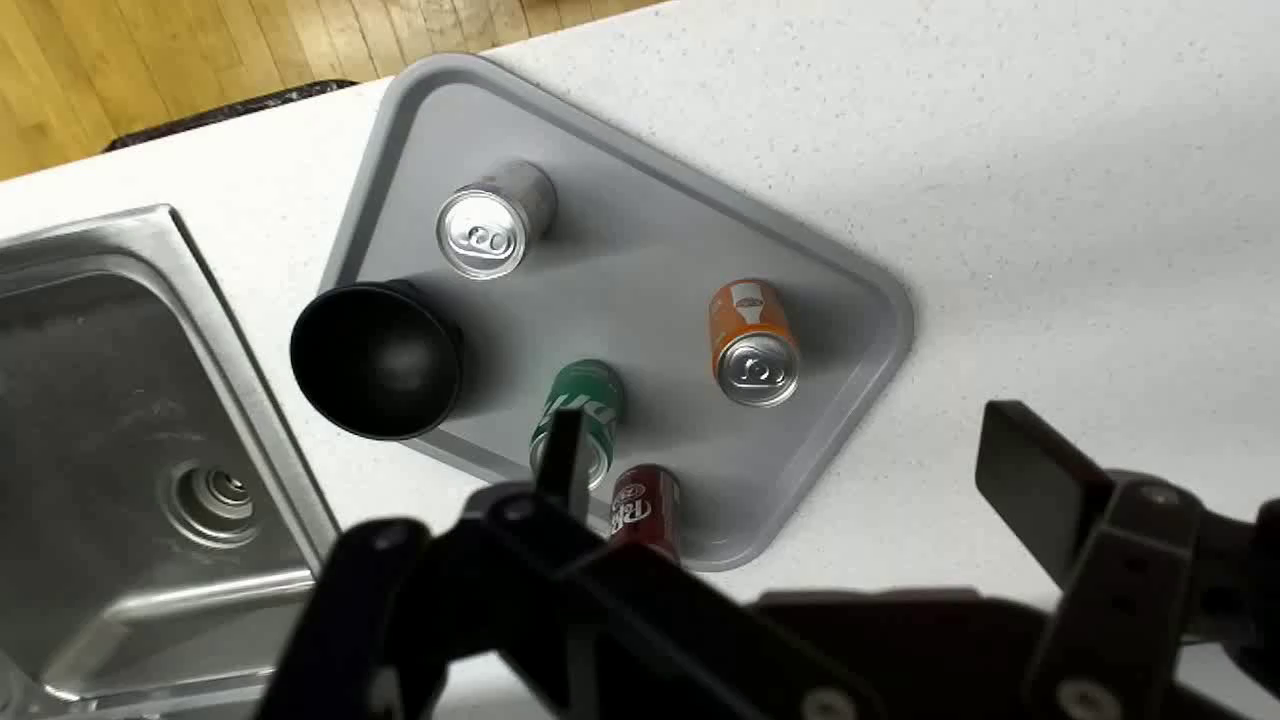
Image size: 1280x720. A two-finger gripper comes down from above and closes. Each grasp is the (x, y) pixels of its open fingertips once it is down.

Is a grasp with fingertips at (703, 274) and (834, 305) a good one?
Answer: No

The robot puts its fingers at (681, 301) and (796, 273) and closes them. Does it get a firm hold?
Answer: No

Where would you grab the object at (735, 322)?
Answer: [[697, 361], [809, 335]]

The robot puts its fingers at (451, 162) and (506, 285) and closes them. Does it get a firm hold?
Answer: Yes

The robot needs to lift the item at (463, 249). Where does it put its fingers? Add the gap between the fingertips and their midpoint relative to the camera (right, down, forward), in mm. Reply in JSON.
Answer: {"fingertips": [[448, 176], [539, 263]], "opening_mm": 76, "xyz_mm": [-95, -82, 459]}

